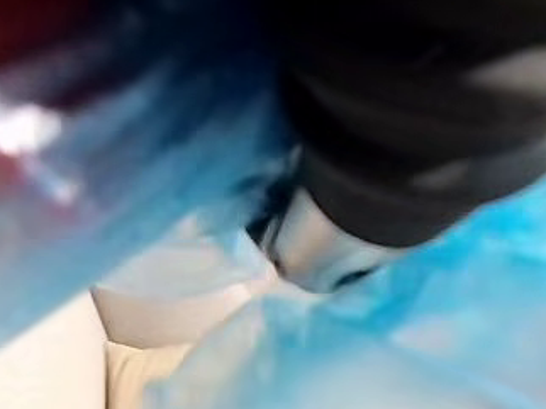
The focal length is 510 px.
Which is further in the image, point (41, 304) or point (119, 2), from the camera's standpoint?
point (41, 304)

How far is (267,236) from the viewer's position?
0.345 feet

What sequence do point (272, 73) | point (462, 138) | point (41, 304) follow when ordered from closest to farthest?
1. point (462, 138)
2. point (272, 73)
3. point (41, 304)

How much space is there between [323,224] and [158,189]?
2.9cm

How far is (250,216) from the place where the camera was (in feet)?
0.339

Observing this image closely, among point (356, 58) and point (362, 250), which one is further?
point (362, 250)

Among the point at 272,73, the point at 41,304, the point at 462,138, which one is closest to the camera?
the point at 462,138

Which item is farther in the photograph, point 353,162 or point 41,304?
point 41,304

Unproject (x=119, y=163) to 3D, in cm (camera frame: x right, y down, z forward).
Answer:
(-2.5, -0.7, 8.3)

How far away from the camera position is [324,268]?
92 mm

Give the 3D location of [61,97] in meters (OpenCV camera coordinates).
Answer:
(-0.032, -0.016, 0.074)

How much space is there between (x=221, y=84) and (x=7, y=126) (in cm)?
3.4

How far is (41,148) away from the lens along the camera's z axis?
0.077m

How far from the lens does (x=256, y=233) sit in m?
0.107

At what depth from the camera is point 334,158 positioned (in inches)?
2.81

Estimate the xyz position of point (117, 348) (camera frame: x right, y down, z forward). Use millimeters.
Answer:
(-275, 257, 878)

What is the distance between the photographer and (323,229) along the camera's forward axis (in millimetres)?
85

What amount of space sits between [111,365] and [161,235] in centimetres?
83.3

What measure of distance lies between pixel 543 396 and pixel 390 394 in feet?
0.093

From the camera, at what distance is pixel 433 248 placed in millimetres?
119

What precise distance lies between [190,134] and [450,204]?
0.134 ft

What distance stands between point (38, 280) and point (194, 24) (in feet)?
0.218

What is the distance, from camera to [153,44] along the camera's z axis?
7.4 centimetres
